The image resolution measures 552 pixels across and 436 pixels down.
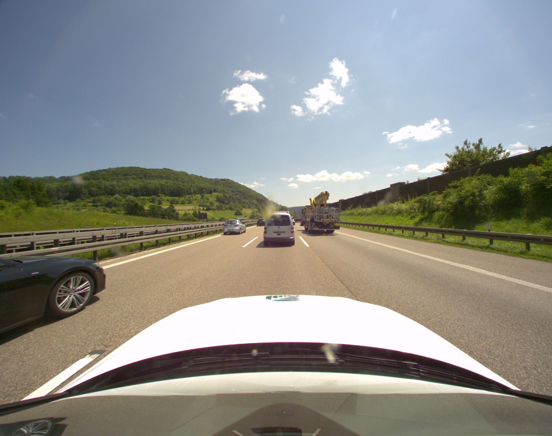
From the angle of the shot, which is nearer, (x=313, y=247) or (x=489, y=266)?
(x=489, y=266)

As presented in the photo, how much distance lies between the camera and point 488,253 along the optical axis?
25.7ft

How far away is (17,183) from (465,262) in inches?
3283

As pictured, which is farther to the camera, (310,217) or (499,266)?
(310,217)

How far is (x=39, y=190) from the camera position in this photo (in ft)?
176

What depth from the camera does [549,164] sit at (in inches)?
410

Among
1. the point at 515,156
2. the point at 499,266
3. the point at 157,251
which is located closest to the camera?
the point at 499,266

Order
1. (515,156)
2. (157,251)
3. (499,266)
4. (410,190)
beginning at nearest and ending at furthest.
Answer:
(499,266) → (157,251) → (515,156) → (410,190)

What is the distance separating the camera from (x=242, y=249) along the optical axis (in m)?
10.2

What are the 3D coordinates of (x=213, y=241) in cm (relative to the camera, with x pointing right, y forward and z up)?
(-439, 1374, -164)

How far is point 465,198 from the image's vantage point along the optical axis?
14.0 meters

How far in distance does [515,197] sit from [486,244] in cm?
637

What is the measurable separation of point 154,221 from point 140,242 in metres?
43.8

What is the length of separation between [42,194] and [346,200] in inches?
3098

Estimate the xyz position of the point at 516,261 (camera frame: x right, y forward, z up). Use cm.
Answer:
(747, 653, -139)

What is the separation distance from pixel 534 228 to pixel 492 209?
388cm

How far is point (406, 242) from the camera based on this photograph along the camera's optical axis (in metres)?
11.6

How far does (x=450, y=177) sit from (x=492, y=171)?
4.05m

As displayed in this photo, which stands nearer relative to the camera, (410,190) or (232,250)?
(232,250)

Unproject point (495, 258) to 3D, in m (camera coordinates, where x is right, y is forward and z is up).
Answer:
(7.24, 6.95, -1.39)

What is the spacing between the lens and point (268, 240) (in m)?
10.8

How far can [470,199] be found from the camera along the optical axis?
13281 millimetres

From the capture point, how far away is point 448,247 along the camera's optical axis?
377 inches
